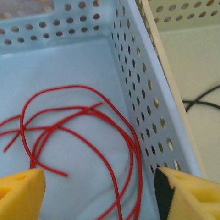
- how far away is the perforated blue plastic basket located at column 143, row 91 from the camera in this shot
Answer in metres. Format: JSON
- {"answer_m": 0.154}
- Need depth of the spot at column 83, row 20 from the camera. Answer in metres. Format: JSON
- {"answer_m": 0.196}
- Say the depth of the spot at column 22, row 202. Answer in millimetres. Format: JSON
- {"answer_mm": 71}
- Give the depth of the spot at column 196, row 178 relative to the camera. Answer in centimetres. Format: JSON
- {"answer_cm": 7.9}
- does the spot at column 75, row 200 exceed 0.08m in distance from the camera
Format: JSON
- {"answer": true}
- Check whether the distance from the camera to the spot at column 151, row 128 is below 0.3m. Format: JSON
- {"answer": true}
